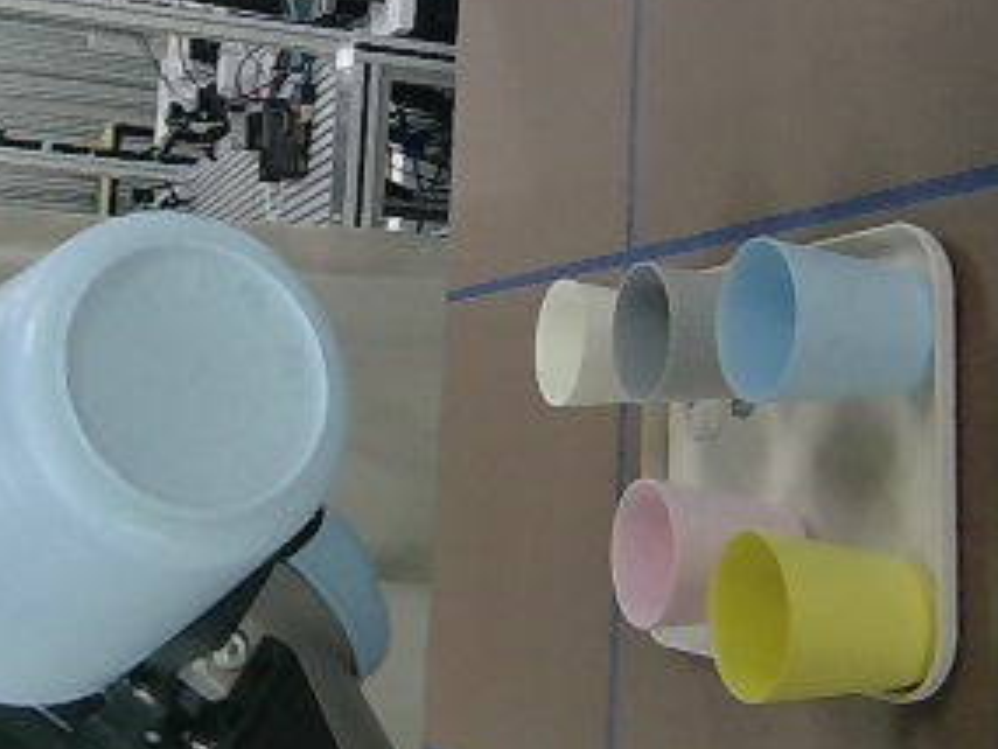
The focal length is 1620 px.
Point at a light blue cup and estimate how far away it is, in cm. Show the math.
Location: (814, 323)
Opposite edges: (716, 320), (933, 320)
Span in pixels = 933 - 716 = 217 px
Real span ≈ 9.7 cm
Distance from the camera = focal length * real span / span in pixels = 1620 * 9.7 / 217 = 72.4 cm
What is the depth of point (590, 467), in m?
1.124
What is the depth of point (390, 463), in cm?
205.9
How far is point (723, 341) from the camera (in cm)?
76.9
